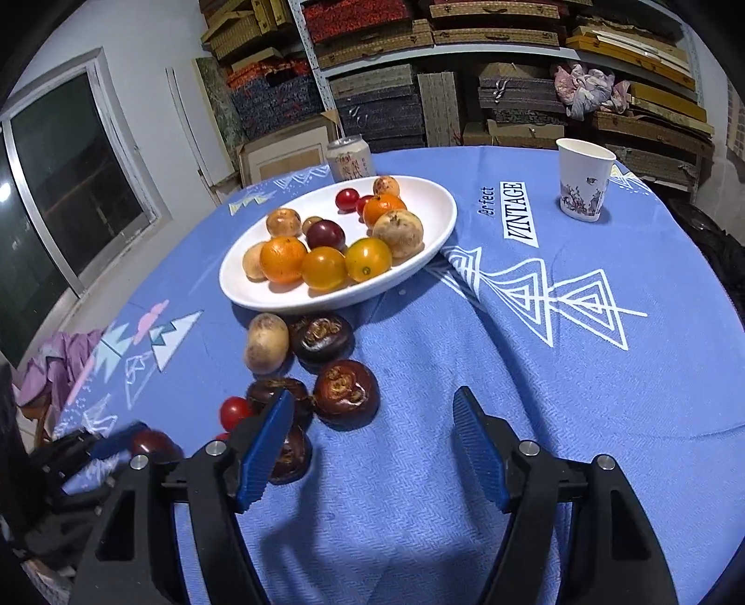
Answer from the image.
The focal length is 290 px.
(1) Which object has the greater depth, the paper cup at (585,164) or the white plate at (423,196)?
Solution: white plate
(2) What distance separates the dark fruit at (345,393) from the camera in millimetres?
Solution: 159
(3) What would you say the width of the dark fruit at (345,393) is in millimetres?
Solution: 39
